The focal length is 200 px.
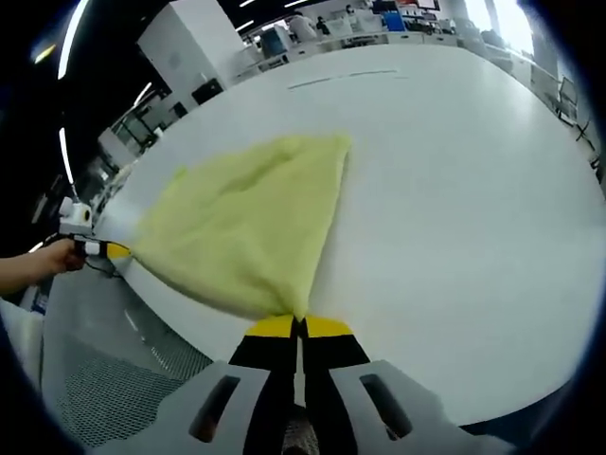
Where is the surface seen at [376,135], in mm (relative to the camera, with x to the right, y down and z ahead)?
(90, -109, 204)

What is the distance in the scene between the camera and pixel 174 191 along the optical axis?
1.046ft

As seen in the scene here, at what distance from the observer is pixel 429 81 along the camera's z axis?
24.7cm

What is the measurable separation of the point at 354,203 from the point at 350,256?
49mm

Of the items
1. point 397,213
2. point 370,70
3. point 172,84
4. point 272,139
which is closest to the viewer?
point 397,213

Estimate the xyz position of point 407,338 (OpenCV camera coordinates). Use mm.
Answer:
(64, 65, 92)

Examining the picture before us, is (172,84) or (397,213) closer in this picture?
(397,213)

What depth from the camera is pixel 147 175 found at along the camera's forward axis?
0.599 metres

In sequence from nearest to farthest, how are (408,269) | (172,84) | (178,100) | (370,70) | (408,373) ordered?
1. (408,373)
2. (408,269)
3. (370,70)
4. (172,84)
5. (178,100)

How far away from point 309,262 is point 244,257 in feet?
0.177

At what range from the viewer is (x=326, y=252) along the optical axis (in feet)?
0.486

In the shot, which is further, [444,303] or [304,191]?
[304,191]

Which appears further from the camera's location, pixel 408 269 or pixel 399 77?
pixel 399 77

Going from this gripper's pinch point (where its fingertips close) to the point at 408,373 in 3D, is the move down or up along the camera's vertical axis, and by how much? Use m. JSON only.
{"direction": "down", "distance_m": 0.028}

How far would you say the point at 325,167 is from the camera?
0.604 feet

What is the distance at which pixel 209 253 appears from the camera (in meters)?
0.178

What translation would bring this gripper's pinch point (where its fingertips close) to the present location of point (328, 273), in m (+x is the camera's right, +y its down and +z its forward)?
(0.009, -0.024, 0.011)

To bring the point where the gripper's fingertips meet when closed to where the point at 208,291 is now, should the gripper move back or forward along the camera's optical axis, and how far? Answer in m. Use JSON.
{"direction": "forward", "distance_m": 0.030}

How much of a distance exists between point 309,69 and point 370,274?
71.2 cm

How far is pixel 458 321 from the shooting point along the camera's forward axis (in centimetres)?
8.2

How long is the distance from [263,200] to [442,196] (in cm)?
16.4

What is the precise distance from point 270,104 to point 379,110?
0.939 ft

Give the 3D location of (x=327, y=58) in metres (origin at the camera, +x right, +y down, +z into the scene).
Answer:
(0.116, -0.698, 0.598)

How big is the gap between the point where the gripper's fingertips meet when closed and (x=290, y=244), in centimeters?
5.2

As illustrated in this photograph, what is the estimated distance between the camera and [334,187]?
0.553 feet

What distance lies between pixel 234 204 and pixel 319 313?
0.481 feet

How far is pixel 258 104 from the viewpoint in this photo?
1.481 feet
